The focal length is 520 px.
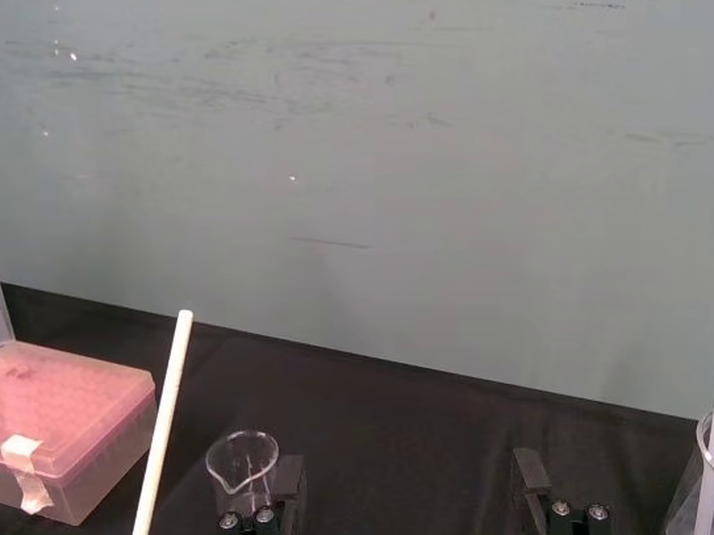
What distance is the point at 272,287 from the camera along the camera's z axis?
0.806 meters

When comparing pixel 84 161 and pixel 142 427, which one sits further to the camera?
pixel 84 161

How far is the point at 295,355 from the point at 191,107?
0.428 metres

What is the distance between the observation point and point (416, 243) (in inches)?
27.48

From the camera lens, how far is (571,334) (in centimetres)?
68.2

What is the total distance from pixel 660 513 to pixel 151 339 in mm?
420

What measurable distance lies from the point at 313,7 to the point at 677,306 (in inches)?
22.42

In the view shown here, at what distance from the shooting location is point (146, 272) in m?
0.873

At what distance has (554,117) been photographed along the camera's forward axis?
0.580 metres

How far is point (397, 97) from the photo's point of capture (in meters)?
0.626

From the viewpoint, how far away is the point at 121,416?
31.8cm

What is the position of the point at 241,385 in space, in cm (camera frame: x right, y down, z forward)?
(-9.3, 9.5, 41.6)

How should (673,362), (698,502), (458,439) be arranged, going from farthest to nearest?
(673,362) → (458,439) → (698,502)

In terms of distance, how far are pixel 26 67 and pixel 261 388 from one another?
657 millimetres

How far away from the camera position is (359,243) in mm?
725

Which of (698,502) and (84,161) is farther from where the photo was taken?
(84,161)

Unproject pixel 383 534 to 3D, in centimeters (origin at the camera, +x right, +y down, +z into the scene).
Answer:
(1.5, 15.7, 29.7)

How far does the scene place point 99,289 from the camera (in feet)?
3.034

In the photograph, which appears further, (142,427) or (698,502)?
(142,427)

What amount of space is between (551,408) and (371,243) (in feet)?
1.244

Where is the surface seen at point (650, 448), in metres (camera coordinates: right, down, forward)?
(0.210, 0.130, 0.356)

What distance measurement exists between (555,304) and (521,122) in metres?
0.240

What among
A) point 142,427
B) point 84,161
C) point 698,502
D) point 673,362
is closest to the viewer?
point 698,502
